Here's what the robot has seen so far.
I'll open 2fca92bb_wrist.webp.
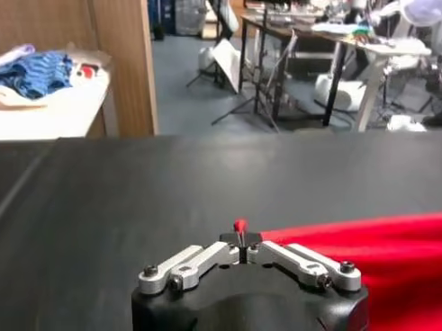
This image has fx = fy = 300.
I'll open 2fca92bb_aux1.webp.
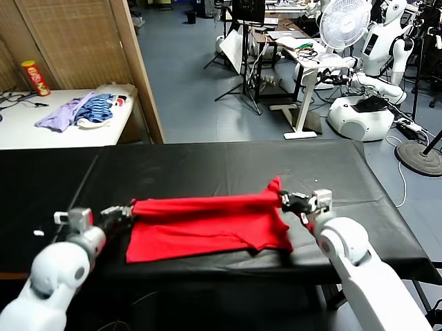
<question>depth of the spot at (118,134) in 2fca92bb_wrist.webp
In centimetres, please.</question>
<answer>The spot at (118,134) in 2fca92bb_wrist.webp is at a depth of 115 centimetres.</answer>
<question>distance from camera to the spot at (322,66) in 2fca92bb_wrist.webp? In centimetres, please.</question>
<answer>Seen from the camera, the spot at (322,66) in 2fca92bb_wrist.webp lies at a depth of 384 centimetres.</answer>
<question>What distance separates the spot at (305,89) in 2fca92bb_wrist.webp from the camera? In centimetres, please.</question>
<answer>The range from the camera to the spot at (305,89) in 2fca92bb_wrist.webp is 344 centimetres.</answer>
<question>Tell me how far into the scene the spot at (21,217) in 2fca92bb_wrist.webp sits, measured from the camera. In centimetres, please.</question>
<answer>Looking through the camera, the spot at (21,217) in 2fca92bb_wrist.webp is about 37 centimetres away.</answer>
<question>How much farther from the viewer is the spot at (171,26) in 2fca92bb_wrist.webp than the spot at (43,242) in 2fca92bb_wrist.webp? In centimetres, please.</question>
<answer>The spot at (171,26) in 2fca92bb_wrist.webp is farther from the camera than the spot at (43,242) in 2fca92bb_wrist.webp by 572 centimetres.</answer>
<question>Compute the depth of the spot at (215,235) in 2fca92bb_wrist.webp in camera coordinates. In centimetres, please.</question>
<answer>Seen from the camera, the spot at (215,235) in 2fca92bb_wrist.webp lies at a depth of 37 centimetres.</answer>
